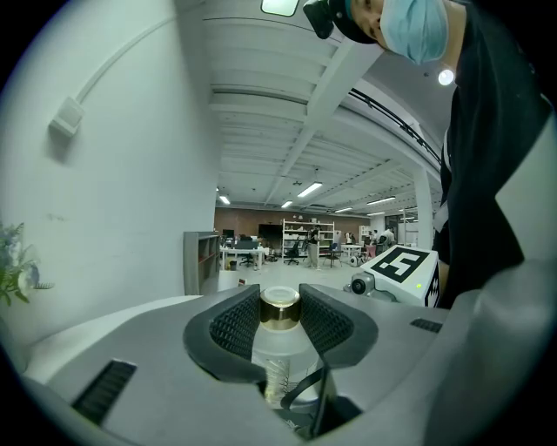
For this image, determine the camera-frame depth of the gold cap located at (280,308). 0.3 feet
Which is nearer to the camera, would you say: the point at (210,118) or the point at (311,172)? the point at (210,118)
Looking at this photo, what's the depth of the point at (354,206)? 15.8 feet
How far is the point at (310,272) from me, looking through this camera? 14.1 feet
